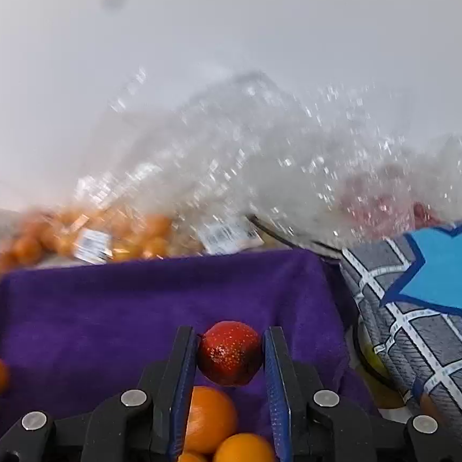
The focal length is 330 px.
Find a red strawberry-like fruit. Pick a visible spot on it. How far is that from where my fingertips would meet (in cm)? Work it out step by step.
Where the fingertips would meet: pixel (232, 343), depth ≈ 12.9 cm
Red strawberry-like fruit: pixel (230, 345), depth ≈ 11.4 cm
Forward = object depth - fingertip depth = 11.4 - 12.9 = -1.5 cm
Right of the fingertips ≈ -0.1 cm
Down from the fingertips ≈ -0.3 cm
Distance = √(forward² + right² + down²) = √((-1.5)² + (-0.1)² + (-0.3)²) = 1.5 cm
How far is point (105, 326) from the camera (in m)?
0.274
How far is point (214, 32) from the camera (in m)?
0.315
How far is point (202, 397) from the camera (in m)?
0.171
